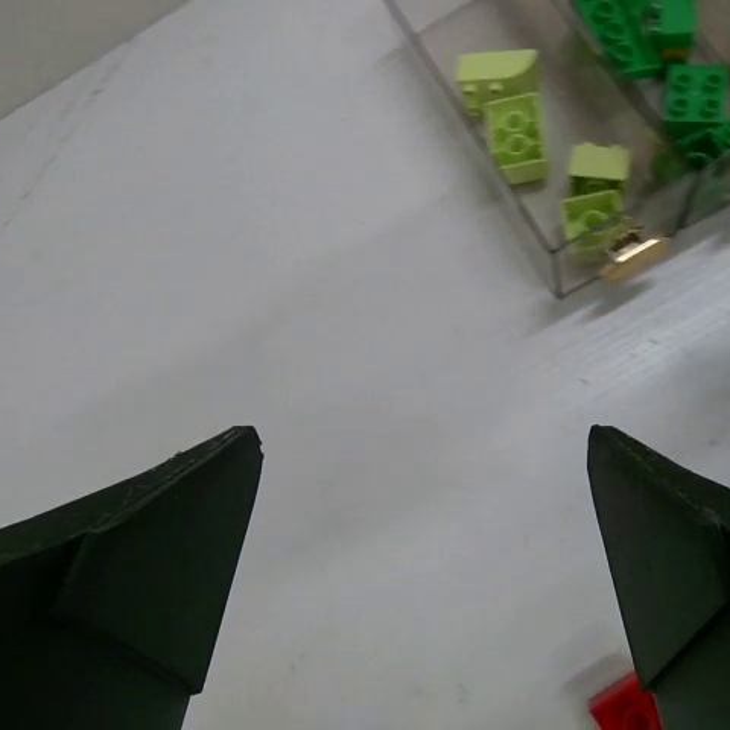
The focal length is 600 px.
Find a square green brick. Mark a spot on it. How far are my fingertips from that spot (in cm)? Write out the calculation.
Where the fingertips would meet: at (418, 438), depth ~ 14.9 cm
Square green brick: at (598, 168), depth ~ 32.5 cm
Ahead = object depth - fingertip depth = 32.5 - 14.9 = 17.6 cm
Right of the fingertips ~ 9.1 cm
Down from the fingertips ~ -12.9 cm
Total distance = sqrt(ahead**2 + right**2 + down**2) = sqrt(17.6**2 + 9.1**2 + (-12.9)**2) = 23.6 cm
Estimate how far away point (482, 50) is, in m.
0.398
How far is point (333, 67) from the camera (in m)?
0.422
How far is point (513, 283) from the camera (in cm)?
35.5
